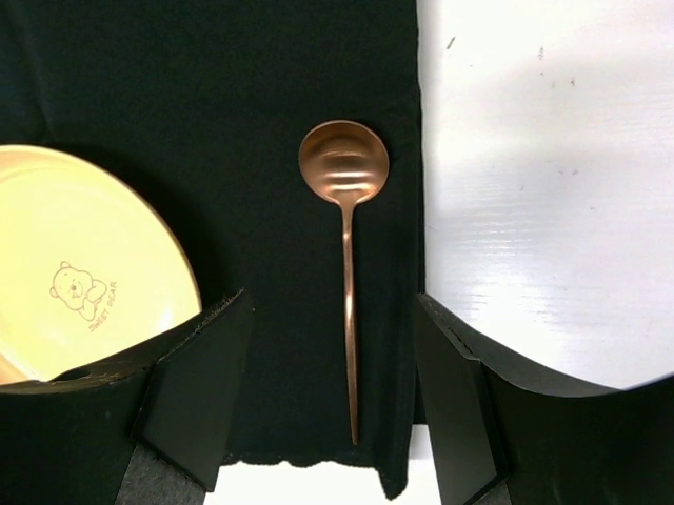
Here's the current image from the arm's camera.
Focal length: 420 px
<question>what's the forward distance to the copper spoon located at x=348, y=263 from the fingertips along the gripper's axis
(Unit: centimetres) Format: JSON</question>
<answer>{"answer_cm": 7.0}</answer>
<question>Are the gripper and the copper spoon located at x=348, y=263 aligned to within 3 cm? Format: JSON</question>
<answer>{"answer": false}</answer>
